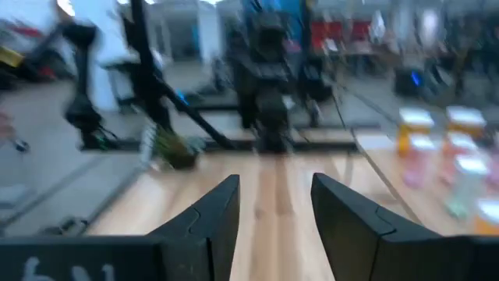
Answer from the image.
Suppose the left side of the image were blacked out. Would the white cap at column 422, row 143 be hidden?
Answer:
no
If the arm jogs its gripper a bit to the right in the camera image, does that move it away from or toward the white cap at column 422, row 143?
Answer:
toward
